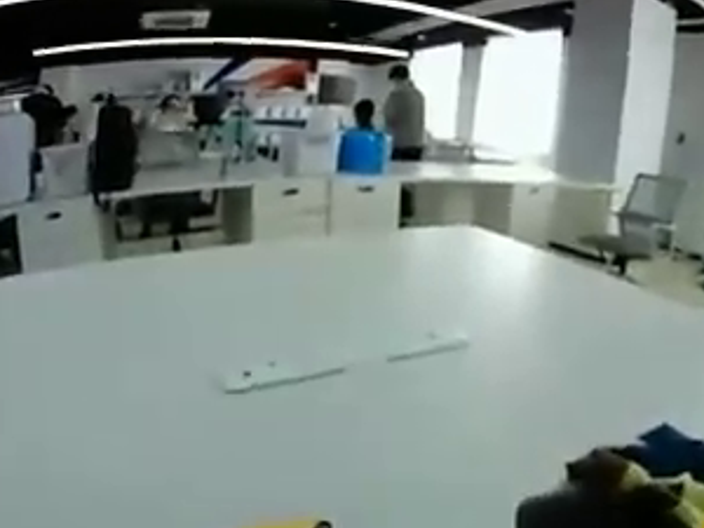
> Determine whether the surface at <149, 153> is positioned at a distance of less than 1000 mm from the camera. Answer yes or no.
No.
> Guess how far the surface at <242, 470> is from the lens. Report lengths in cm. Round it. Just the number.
36
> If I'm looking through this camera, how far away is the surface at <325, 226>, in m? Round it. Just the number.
2.52
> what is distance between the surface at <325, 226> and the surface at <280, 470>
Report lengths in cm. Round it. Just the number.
219
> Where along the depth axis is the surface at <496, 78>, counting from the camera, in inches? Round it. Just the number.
220
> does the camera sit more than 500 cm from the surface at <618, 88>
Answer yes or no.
No.
